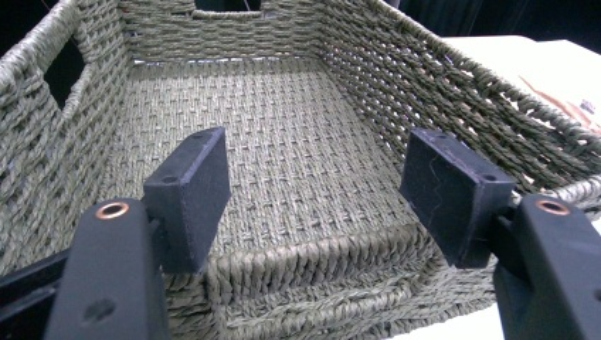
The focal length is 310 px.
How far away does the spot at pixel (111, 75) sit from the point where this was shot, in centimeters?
Roughly 29.0 centimeters.
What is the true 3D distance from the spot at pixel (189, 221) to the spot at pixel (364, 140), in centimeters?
Roughly 25.6 centimeters.
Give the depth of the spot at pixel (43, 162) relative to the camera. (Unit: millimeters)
Roughly 161 millimeters.
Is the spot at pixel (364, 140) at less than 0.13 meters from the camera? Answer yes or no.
no
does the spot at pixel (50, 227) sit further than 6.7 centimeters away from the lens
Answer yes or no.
yes
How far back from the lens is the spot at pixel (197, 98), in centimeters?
Around 34.3 centimeters.
